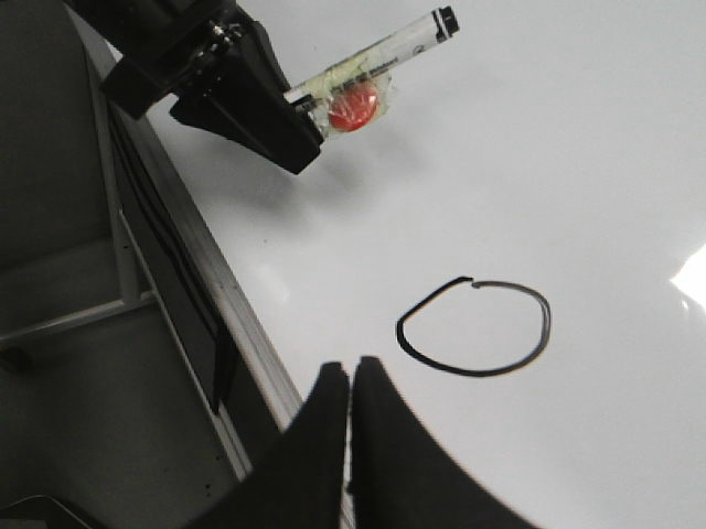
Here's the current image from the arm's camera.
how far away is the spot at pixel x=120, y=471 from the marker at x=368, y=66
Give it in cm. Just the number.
101.1

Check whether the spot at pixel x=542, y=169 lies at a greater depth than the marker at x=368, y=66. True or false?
true

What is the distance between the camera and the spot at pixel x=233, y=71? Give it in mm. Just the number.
263

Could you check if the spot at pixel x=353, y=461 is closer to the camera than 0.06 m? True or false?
false

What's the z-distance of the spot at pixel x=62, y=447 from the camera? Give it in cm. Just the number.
105.9

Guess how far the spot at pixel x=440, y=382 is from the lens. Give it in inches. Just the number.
12.0

